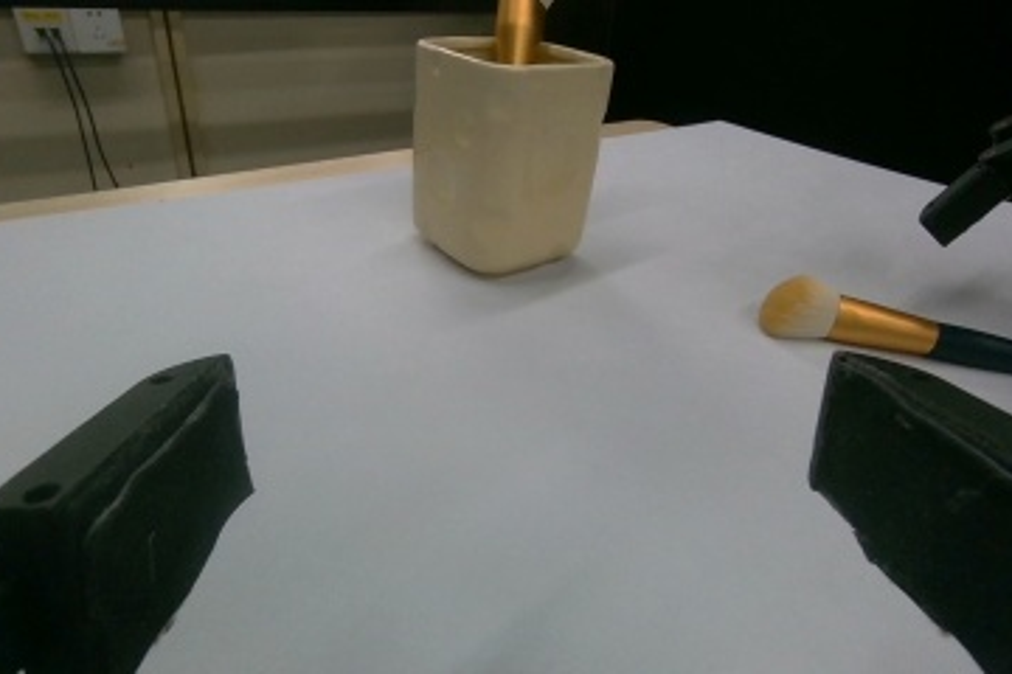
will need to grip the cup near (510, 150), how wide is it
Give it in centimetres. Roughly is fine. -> Somewhere near 10 cm.
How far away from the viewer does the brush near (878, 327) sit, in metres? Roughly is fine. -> Looks like 0.29 m.
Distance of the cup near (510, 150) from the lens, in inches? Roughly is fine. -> 11 in from the camera.
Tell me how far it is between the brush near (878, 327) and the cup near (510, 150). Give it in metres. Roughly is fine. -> I'd say 0.19 m.
